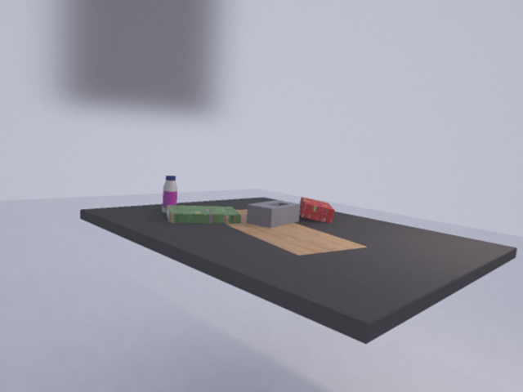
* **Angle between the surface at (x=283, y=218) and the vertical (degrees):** 0 degrees
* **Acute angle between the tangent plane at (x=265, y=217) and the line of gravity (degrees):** 0 degrees
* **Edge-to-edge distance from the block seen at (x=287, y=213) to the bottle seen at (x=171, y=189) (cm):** 23.7 cm
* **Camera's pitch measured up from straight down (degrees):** 82 degrees
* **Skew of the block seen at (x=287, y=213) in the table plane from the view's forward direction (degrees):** 34 degrees
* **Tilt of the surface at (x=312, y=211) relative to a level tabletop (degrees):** 90 degrees
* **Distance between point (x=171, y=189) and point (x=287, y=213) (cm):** 35.2 cm
